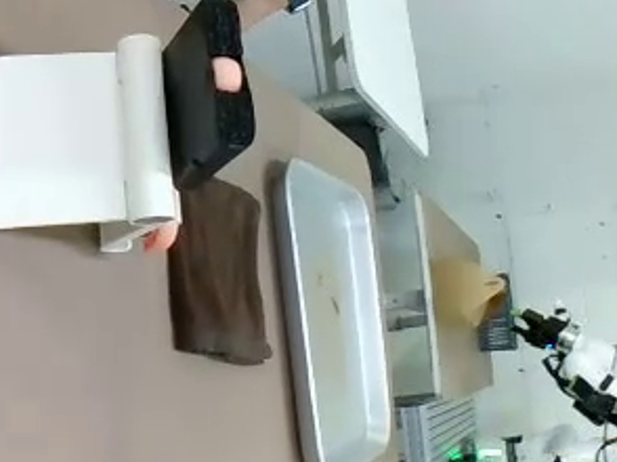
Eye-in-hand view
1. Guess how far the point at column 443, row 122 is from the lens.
It's about 426.7 centimetres away.
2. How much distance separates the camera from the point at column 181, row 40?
40.1 centimetres, roughly.
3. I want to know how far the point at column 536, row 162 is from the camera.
Looks like 401.7 centimetres.
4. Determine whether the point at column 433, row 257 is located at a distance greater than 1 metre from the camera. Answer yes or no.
Yes.
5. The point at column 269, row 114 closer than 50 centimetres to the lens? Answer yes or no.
No.
